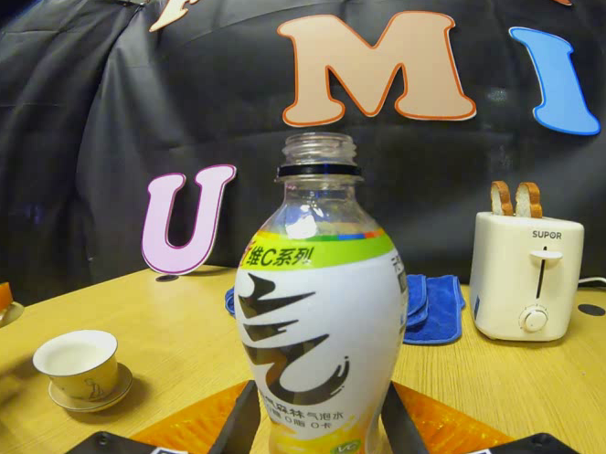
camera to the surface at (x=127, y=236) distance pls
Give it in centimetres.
Roughly 88 centimeters.
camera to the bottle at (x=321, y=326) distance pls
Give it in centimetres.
Roughly 8 centimeters.
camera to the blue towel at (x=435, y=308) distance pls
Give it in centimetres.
Roughly 38 centimeters.
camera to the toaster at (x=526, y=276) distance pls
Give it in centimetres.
Roughly 24 centimeters.
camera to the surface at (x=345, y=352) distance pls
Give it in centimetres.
Roughly 8 centimeters.
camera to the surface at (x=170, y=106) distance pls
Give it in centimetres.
Roughly 74 centimeters.
